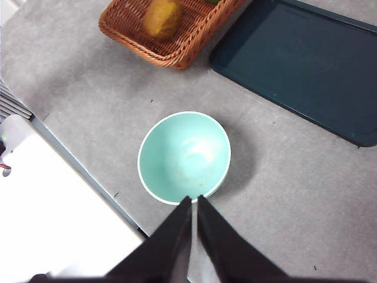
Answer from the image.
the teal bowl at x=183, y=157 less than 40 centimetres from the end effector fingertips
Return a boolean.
true
